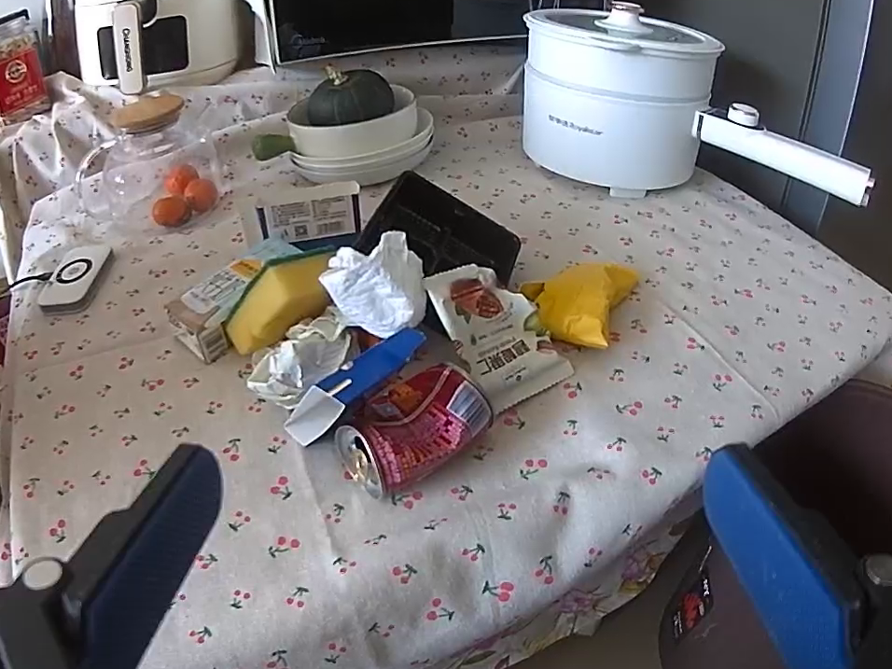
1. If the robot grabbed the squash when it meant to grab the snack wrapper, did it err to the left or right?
Left
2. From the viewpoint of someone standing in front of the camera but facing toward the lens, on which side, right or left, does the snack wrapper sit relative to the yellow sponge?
Left
